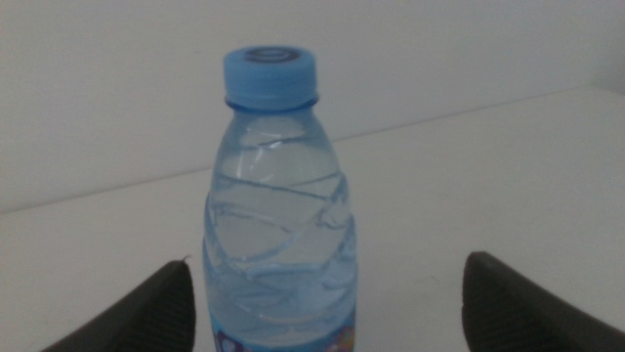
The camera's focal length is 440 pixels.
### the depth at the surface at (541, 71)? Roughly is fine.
The camera is separated from the surface at (541, 71) by 57 centimeters.

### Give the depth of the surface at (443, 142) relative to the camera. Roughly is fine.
The surface at (443, 142) has a depth from the camera of 51 centimeters.

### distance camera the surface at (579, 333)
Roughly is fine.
The camera sees the surface at (579, 333) at a depth of 8 centimeters.

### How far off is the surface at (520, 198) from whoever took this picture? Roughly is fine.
The distance between the lens and the surface at (520, 198) is 40 centimeters.

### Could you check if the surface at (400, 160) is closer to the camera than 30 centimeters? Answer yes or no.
No.

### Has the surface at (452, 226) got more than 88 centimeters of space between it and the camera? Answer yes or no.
No.

